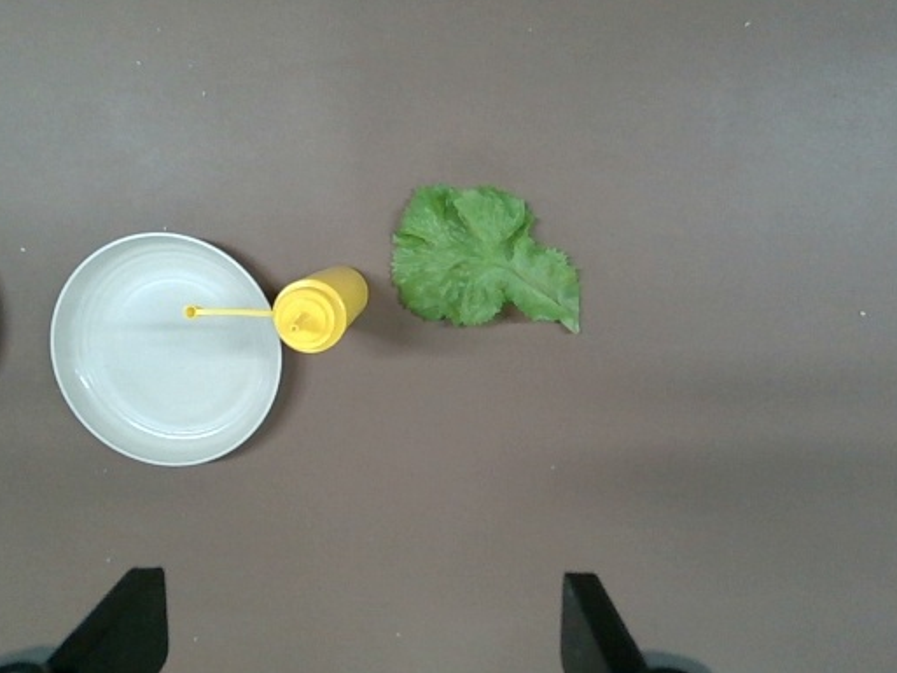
The breadth of the leaf is about 14.2cm.
The camera is separated from the leaf by 54.7cm.
